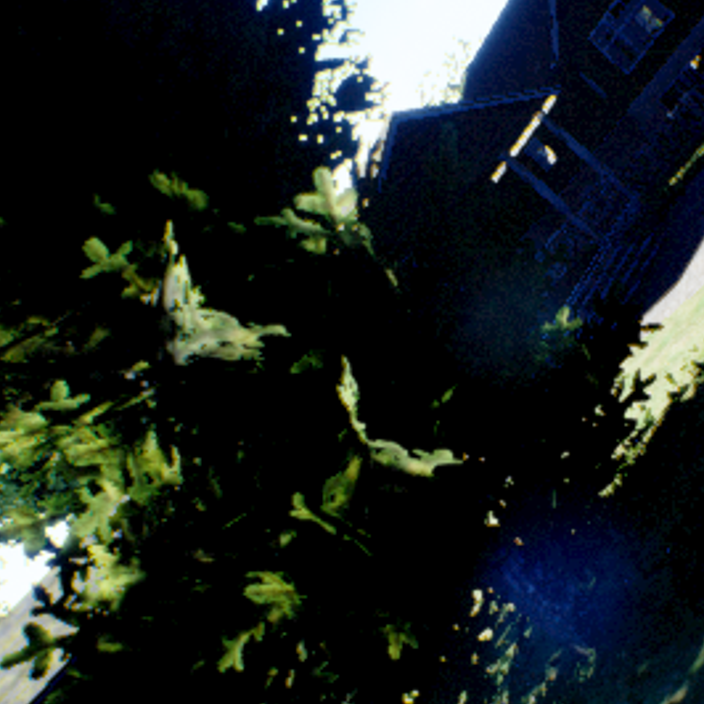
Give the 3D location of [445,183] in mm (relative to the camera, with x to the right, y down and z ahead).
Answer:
(758, -1248, 6537)

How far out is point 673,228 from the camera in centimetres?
2035

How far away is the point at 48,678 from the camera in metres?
15.3

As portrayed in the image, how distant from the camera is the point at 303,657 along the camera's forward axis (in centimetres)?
676

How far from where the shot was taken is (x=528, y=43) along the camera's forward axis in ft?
138

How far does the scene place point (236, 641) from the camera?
5.79 m

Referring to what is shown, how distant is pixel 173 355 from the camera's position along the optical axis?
6.45 m

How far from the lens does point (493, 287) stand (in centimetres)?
676

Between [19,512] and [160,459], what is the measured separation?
1787 millimetres

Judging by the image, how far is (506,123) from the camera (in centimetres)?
2214

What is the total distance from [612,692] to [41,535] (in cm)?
485

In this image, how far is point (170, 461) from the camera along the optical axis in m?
6.26

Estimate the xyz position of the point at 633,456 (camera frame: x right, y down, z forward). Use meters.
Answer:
(3.77, 1.39, 10.73)

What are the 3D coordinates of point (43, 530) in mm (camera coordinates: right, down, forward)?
(-2353, 1463, 7312)
